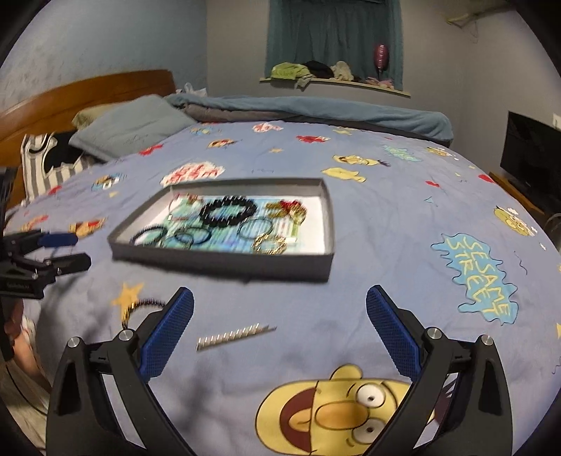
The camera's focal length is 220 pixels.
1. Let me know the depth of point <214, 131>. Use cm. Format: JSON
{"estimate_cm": 91.9}
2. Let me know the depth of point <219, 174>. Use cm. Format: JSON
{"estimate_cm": 48.5}
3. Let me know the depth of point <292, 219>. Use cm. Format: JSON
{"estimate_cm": 30.4}
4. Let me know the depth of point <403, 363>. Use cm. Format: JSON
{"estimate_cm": 6.1}
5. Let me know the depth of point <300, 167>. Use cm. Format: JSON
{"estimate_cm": 49.3}
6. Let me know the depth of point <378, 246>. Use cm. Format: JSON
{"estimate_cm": 24.7}
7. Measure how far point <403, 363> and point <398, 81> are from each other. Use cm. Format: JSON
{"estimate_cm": 252.4}
